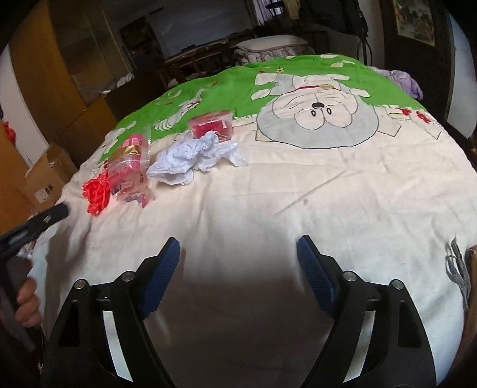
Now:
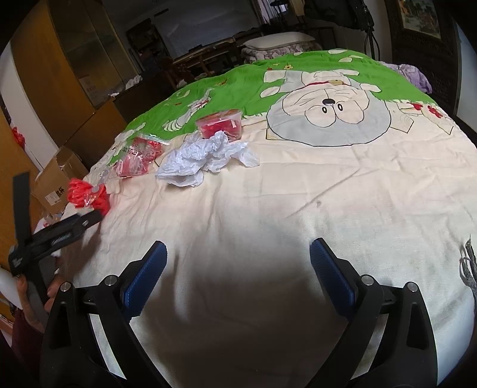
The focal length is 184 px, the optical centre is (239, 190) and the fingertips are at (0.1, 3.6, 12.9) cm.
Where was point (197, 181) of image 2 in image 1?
[187, 180]
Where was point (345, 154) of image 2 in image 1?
[332, 155]
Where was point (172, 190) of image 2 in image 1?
[163, 188]
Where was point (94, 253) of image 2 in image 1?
[84, 251]
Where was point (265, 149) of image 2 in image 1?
[255, 150]
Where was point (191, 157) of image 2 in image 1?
[182, 156]
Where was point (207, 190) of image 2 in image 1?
[197, 188]
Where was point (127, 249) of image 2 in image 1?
[118, 246]
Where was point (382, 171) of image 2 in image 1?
[368, 172]
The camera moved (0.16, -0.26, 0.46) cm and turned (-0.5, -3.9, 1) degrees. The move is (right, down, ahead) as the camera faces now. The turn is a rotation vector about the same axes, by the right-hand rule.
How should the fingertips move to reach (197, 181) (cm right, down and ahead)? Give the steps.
Same point in image 1: (187, 180)
Lens distortion: small
Corrected for the turn = (187, 180) rotated by (0.5, 3.9, -1) degrees = (200, 179)
Disparity in x = 200 - 197 = 3 px, too small to triangulate
Depth by eye ≈ 18.0 cm
Right of the camera = (x - centre x) · depth / focal length = (197 - 239) · 18.0 / 184 = -4.1 cm
Down from the camera = (y - centre y) · depth / focal length = (181 - 190) · 18.0 / 184 = -0.9 cm
Offset = (right, down, depth) - fingertips = (-4.1, -0.9, 18.0) - (0.1, 3.6, 12.9) = (-4.2, -4.5, 5.1) cm
Between the fingers? no
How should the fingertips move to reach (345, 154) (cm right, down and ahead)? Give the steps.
Same point in image 1: (332, 155)
Lens distortion: too large to triangulate
Depth by eye ≈ 14.4 cm
Right of the camera ≈ 9.6 cm
Down from the camera ≈ -3.3 cm
Offset = (right, down, depth) - fingertips = (9.6, -3.3, 14.4) - (0.1, 3.6, 12.9) = (9.5, -6.9, 1.5) cm
Between the fingers? no
